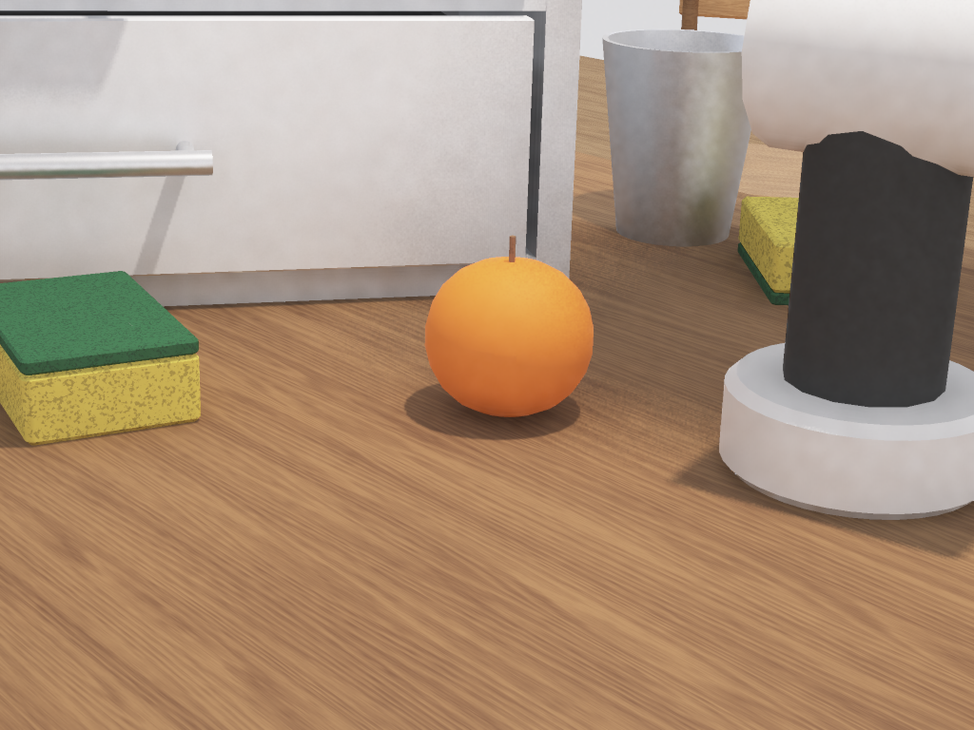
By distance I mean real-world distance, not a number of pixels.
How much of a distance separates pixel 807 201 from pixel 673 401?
12.9 cm

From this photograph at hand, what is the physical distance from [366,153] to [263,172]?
48mm

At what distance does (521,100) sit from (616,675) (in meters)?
0.37

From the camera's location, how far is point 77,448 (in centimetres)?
59.6

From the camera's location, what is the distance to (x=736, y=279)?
2.738ft

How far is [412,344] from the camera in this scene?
721mm

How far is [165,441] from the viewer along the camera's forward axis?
605mm

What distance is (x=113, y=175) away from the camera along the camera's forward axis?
69.3 centimetres

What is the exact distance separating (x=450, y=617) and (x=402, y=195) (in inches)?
12.61

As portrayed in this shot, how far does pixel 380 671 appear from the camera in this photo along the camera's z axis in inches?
17.71

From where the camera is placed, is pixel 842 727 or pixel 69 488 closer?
pixel 842 727

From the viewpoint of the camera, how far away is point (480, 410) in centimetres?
62.6

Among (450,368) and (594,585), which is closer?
(594,585)

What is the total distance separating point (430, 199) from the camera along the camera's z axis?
76.3cm

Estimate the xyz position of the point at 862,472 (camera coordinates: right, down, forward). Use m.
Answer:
(0.127, 0.037, 0.547)

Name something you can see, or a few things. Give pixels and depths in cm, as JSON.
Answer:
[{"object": "sponge", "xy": [93, 358], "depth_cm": 59.5}]

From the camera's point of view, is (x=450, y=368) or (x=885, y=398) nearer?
(x=885, y=398)

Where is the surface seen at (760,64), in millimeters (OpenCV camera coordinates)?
(91, -100, 538)
